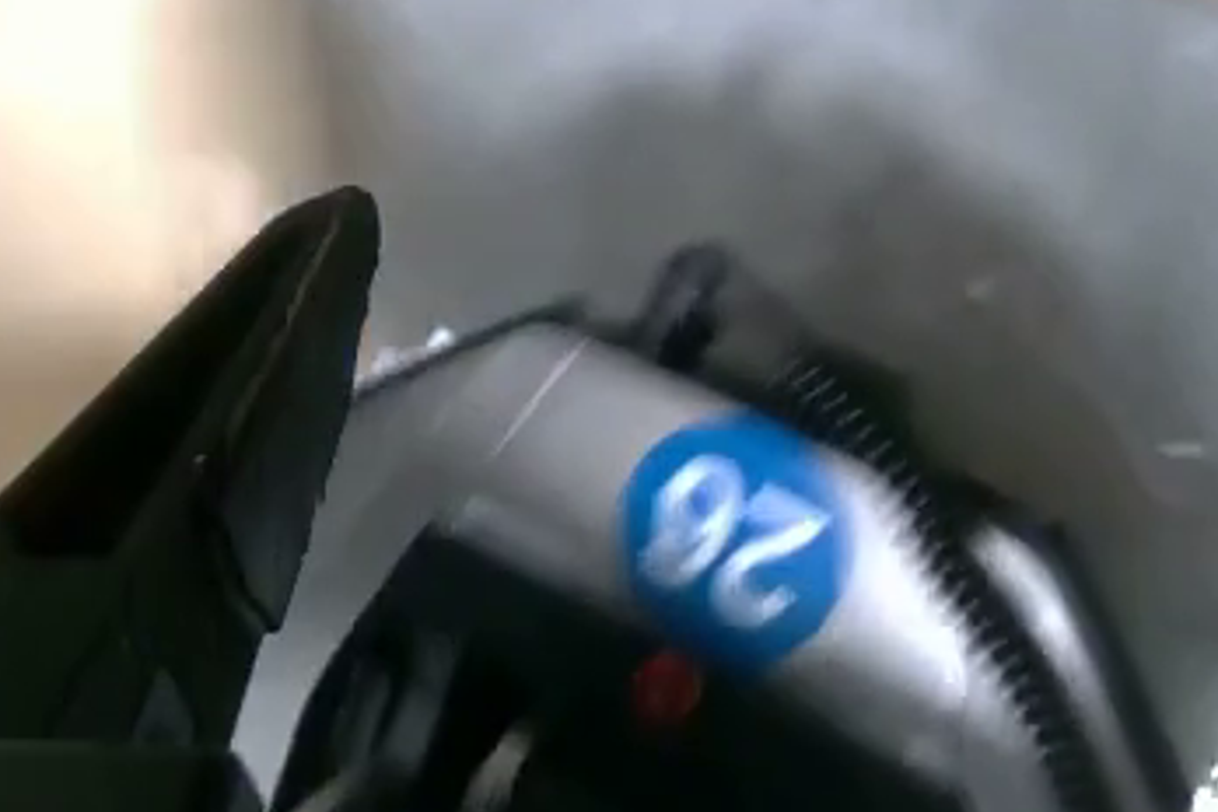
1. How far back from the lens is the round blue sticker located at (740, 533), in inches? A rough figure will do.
Somewhere near 18 in.
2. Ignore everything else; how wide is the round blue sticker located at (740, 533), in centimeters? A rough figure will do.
About 9 cm across.
